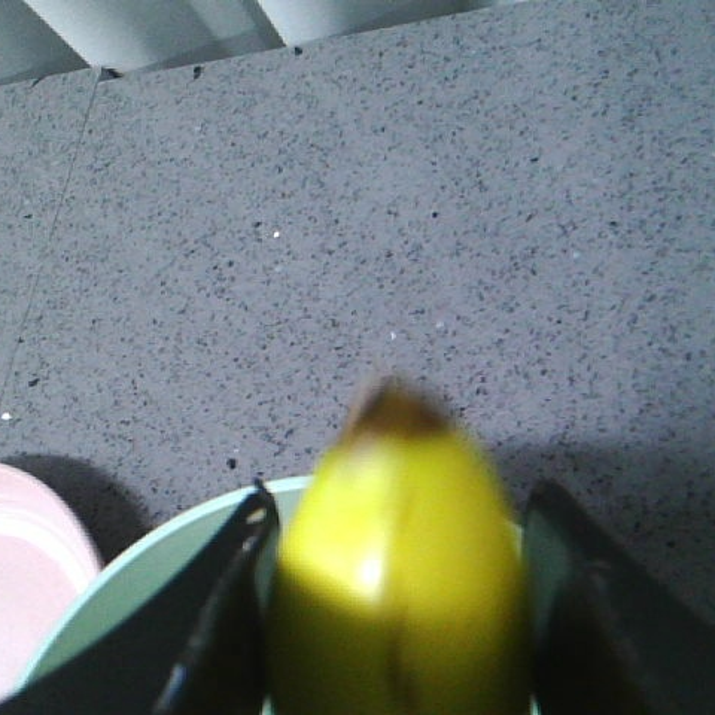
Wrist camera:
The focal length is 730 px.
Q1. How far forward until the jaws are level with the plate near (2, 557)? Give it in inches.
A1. Approx. 6.7 inches

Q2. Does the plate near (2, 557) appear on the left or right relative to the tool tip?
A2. Left

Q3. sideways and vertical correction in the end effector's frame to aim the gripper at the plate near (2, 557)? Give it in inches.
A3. Left by 6.6 inches and down by 5.1 inches

